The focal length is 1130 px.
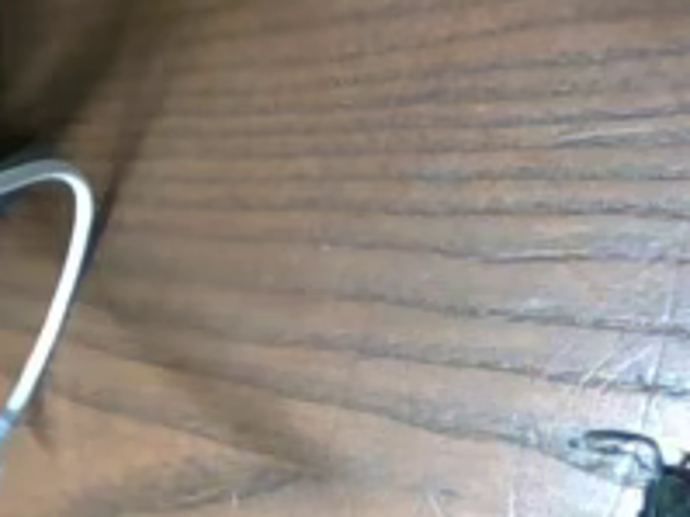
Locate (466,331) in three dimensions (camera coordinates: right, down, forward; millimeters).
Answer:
(17, 10, 173)

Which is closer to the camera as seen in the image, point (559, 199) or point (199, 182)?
point (559, 199)

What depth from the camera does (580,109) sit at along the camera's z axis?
15.6 centimetres

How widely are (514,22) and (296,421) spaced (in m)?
0.08

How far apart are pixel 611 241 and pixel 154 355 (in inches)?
3.64

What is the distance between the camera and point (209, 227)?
0.20m

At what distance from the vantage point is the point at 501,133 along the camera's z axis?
16.3 centimetres

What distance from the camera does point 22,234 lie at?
0.23 m

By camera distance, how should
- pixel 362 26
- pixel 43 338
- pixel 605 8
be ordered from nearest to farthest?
pixel 605 8
pixel 362 26
pixel 43 338

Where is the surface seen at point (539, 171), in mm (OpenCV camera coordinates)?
(26, -12, 161)

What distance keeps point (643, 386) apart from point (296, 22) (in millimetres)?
74

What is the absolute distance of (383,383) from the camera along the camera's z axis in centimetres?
18.3

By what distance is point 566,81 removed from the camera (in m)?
0.16

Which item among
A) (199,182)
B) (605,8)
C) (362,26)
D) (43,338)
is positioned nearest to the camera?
(605,8)

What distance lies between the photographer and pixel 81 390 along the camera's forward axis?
0.745 feet

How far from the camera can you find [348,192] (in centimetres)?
18.0

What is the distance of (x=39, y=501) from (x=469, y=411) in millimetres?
112

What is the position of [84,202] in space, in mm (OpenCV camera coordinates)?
(-50, -11, 213)

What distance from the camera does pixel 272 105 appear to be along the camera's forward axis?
18.5cm

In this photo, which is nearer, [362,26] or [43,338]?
[362,26]

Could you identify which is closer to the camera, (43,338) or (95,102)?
(95,102)

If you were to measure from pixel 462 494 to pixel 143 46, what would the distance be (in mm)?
93

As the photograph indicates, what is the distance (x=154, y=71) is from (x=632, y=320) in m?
0.09
